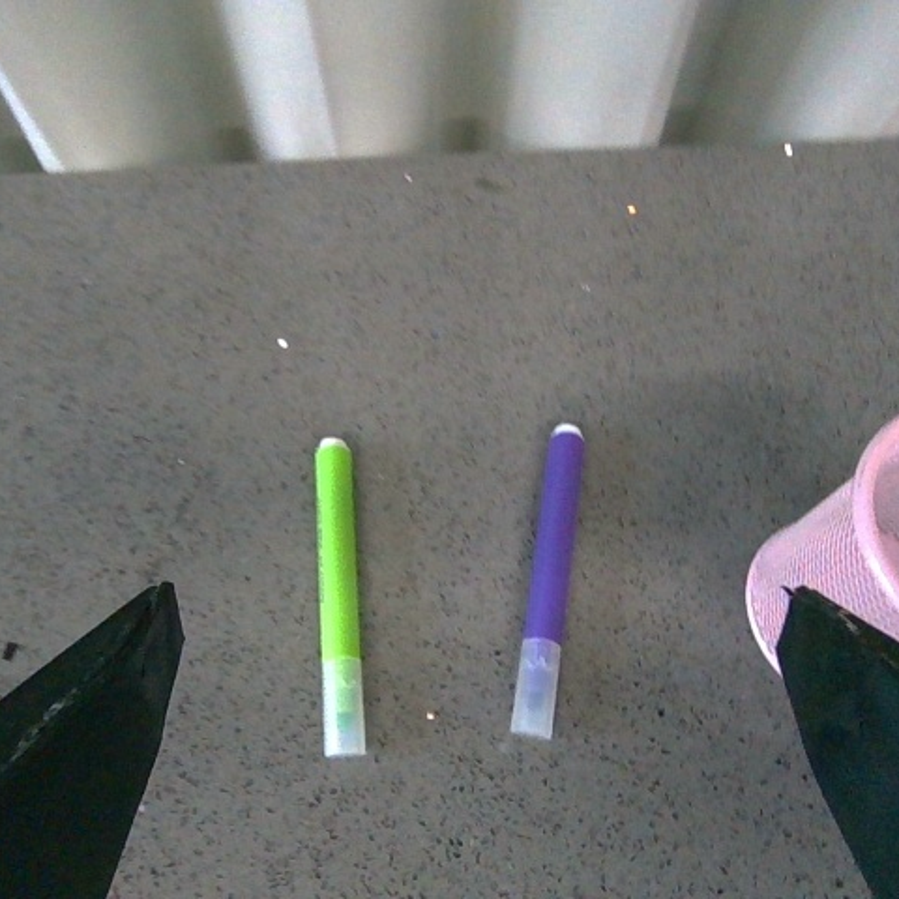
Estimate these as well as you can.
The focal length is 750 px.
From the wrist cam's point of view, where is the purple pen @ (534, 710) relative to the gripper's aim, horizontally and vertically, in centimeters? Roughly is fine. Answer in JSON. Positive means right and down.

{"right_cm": 4, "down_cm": 15}

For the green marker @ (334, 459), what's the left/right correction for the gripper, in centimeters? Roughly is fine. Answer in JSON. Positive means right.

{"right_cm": -4}

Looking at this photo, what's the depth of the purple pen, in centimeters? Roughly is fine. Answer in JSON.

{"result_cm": 28}

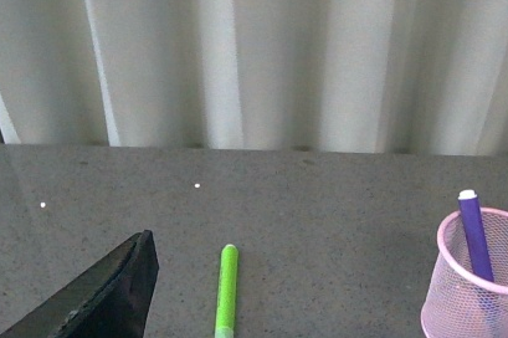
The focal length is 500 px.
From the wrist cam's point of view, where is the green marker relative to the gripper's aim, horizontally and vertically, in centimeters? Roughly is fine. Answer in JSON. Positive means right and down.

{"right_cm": -8, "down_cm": 26}

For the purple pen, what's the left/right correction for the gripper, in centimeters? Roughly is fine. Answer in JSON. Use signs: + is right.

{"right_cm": 12}

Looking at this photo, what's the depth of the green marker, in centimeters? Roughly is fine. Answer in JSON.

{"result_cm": 45}

